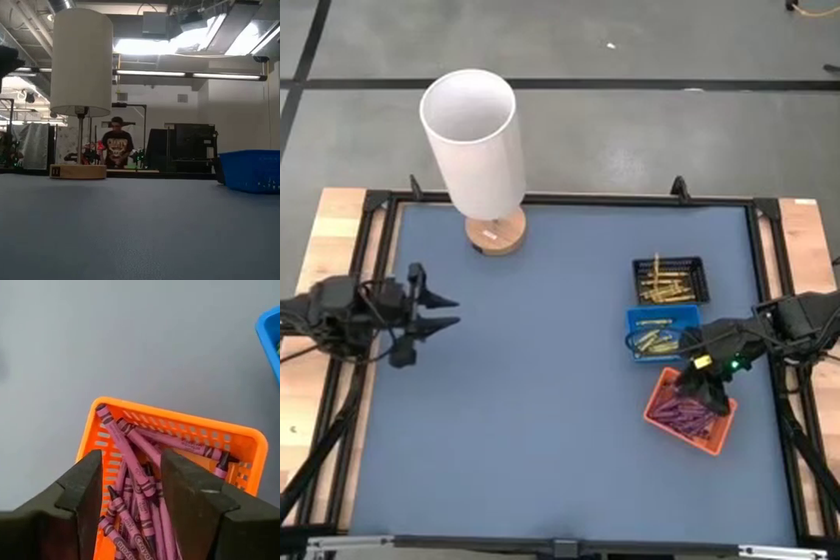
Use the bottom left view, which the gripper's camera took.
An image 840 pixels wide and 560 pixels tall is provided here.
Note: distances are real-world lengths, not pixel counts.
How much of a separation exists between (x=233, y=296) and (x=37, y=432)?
22.9cm

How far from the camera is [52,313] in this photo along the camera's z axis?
0.29 meters

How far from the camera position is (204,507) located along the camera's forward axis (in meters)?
0.07

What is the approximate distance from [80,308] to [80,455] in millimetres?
179

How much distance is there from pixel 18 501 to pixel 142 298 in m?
0.25

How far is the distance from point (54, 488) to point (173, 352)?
0.615ft

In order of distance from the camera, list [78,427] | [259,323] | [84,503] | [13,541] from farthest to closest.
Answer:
[78,427]
[259,323]
[84,503]
[13,541]

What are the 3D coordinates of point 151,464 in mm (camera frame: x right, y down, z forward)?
(8, 37, 212)

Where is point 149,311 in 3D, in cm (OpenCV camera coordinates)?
(0.9, -10.4, 24.4)

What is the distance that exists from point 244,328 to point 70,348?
171mm

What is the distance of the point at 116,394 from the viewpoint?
0.798 ft

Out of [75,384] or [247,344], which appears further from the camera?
[75,384]

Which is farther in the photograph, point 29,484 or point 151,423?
point 29,484

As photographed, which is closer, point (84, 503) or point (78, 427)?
point (84, 503)

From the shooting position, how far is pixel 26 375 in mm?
291

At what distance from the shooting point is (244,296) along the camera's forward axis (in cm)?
21.4

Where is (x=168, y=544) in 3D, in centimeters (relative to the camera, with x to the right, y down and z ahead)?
(2.1, 9.3, 19.5)

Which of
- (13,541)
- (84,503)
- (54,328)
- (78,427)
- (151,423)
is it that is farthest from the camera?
(54,328)

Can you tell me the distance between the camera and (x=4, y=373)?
30.7 centimetres

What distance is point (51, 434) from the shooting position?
0.26 metres

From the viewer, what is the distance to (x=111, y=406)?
7.14 inches

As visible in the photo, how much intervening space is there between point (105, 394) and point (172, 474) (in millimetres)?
167

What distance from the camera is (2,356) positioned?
314 mm
